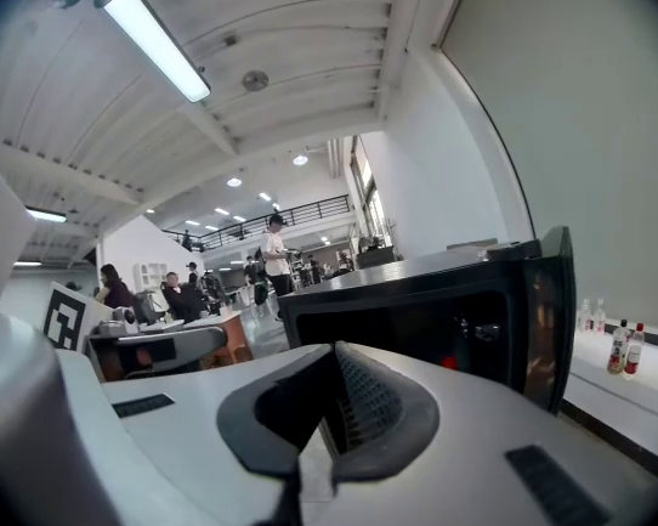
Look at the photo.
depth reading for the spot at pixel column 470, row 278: 0.17 m
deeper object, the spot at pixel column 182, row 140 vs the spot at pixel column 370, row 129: the spot at pixel column 370, row 129
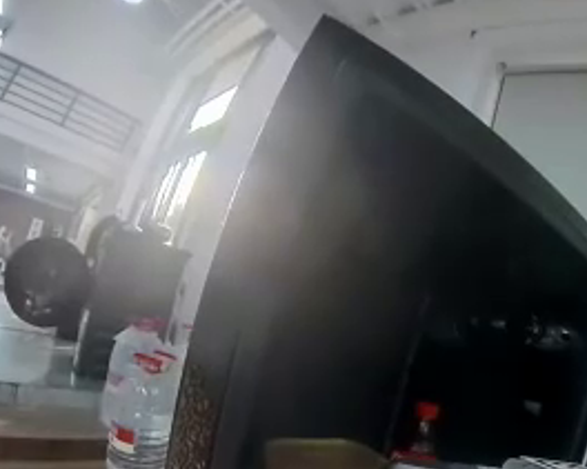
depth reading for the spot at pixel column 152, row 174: 4.71 m
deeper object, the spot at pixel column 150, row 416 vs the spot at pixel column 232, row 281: the spot at pixel column 150, row 416
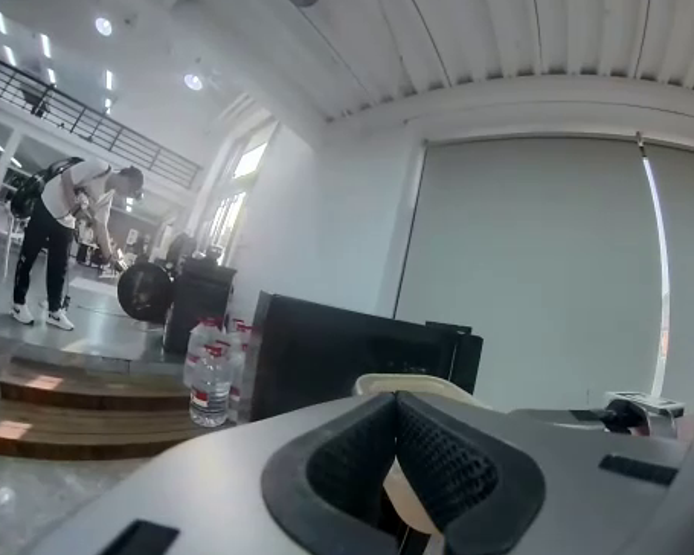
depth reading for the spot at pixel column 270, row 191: 3.43 m
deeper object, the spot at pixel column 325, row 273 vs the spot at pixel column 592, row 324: the spot at pixel column 325, row 273
